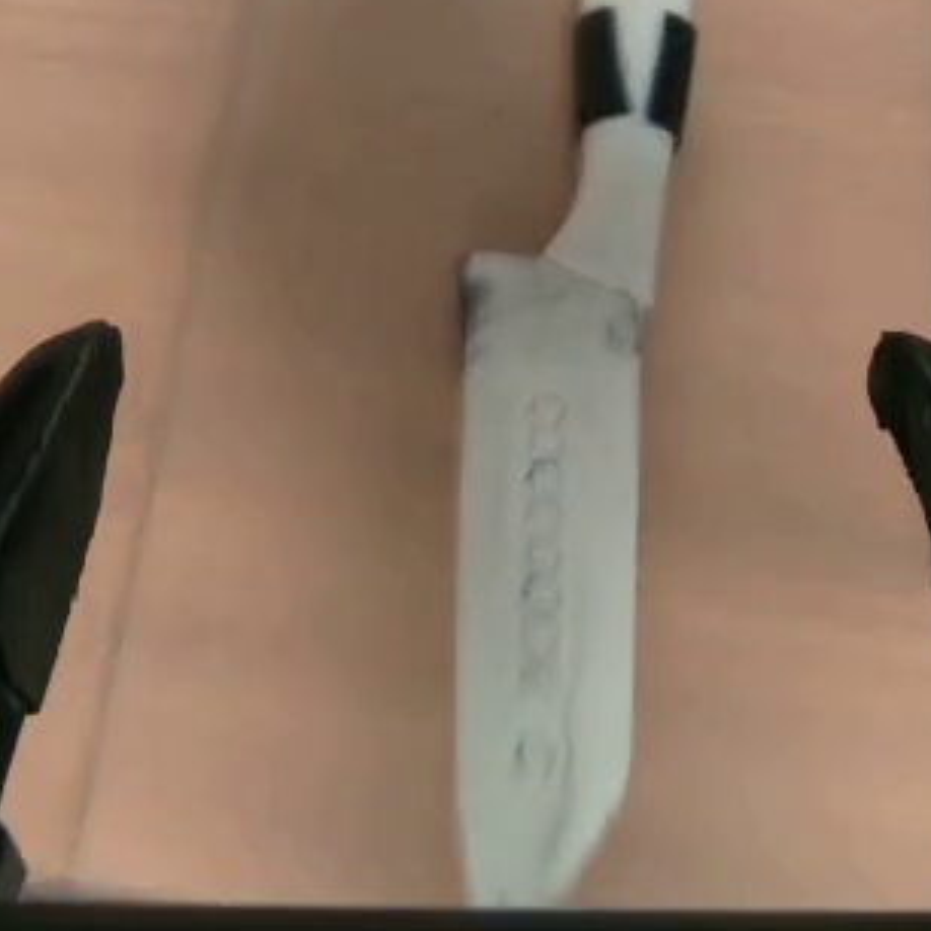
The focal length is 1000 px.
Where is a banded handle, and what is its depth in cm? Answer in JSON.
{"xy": [637, 19], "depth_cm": 27.4}
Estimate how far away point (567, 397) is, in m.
0.25
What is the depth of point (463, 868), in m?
0.24
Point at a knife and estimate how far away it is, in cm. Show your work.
Position in the image: (543, 567)
Opposite edges: (464, 373), (640, 388)
Size in pixels = √((640 − 464)² + (388 − 373)²) = 177 px
Physical size ≈ 4.6 cm
Distance from the camera = focal length × physical size ÷ size in pixels = 1000 × 4.6 ÷ 177 = 26.0 cm
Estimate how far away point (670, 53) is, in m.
0.27
